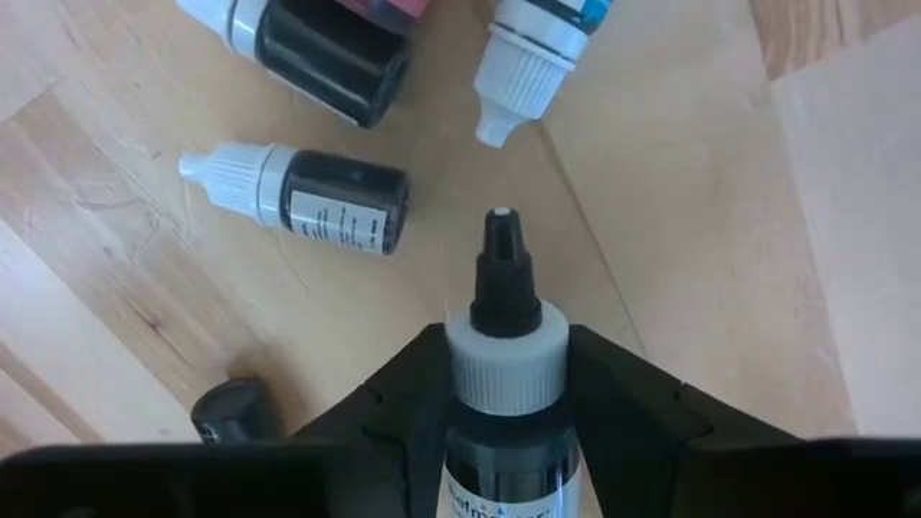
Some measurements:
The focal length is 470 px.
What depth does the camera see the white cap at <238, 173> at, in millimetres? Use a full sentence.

Measured from the camera, the white cap at <238, 173> is 96mm away.

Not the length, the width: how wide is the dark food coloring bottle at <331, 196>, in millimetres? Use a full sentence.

The dark food coloring bottle at <331, 196> has a width of 16mm.

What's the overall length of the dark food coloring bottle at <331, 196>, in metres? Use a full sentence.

The maximum extent of the dark food coloring bottle at <331, 196> is roughly 0.05m.

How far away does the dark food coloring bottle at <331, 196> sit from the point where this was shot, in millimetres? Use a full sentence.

The dark food coloring bottle at <331, 196> has a depth from the camera of 94mm.

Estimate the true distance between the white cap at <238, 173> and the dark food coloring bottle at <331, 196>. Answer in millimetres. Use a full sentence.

distance from the white cap at <238, 173> to the dark food coloring bottle at <331, 196> is roughly 21mm

